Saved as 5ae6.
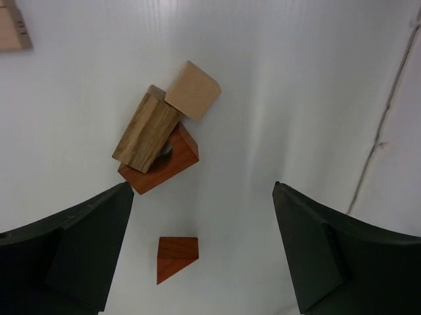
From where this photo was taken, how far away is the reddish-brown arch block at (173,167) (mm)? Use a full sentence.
Relative to the camera, the reddish-brown arch block at (173,167) sits at a depth of 206 mm.

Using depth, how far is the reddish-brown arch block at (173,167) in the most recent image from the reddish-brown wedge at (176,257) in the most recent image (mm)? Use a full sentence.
Between the reddish-brown arch block at (173,167) in the most recent image and the reddish-brown wedge at (176,257) in the most recent image, the distance is 106 mm.

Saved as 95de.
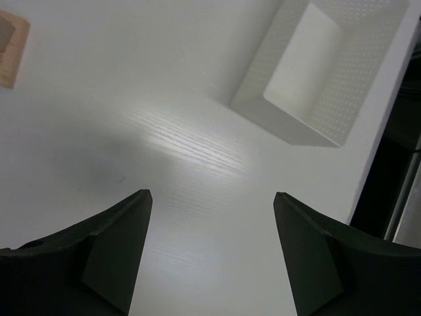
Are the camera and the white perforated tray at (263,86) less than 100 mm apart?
no

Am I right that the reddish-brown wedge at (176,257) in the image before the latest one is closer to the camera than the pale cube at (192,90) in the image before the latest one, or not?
no

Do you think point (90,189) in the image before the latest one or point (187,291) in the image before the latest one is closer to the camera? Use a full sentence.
Between point (187,291) in the image before the latest one and point (90,189) in the image before the latest one, the nearer to the camera turns out to be point (90,189) in the image before the latest one.

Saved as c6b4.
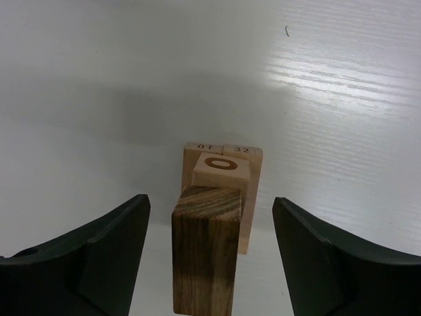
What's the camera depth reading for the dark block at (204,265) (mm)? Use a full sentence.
The range from the camera to the dark block at (204,265) is 122 mm.

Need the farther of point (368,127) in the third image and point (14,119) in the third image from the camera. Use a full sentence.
Depth comparison of point (368,127) in the third image and point (14,119) in the third image: the farther is point (14,119) in the third image.

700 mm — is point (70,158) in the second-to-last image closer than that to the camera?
yes

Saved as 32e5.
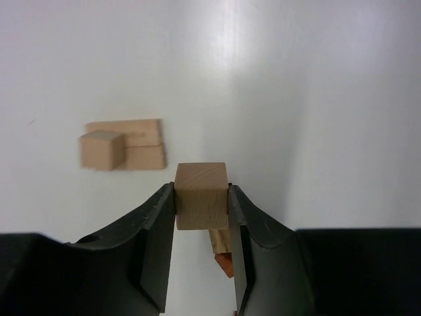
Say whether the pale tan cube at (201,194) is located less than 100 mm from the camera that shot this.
no

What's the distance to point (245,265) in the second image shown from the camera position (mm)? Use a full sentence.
The photo places point (245,265) in the second image shown at a depth of 391 mm.

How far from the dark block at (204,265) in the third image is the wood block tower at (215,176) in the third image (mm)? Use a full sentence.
The segment joining the wood block tower at (215,176) in the third image and the dark block at (204,265) in the third image has a length of 44 mm.

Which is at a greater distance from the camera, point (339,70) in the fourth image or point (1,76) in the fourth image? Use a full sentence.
Out of point (339,70) in the fourth image and point (1,76) in the fourth image, the one further from the camera is point (1,76) in the fourth image.

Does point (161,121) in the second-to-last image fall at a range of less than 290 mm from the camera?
yes

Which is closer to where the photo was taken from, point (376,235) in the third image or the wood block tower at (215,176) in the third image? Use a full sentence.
Looking at point (376,235) in the third image and the wood block tower at (215,176) in the third image, what sits nearer the lens is the wood block tower at (215,176) in the third image.

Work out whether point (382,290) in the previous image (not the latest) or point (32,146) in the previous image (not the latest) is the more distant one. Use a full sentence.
Between point (32,146) in the previous image (not the latest) and point (382,290) in the previous image (not the latest), the one that lies farther from the camera is point (32,146) in the previous image (not the latest).

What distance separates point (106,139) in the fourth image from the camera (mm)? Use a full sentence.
The photo places point (106,139) in the fourth image at a depth of 227 mm.

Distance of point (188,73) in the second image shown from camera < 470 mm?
yes

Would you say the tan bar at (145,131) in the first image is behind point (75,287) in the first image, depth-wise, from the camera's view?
yes

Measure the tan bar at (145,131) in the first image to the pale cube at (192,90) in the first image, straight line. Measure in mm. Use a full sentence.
The distance of the tan bar at (145,131) in the first image from the pale cube at (192,90) in the first image is about 46 mm.

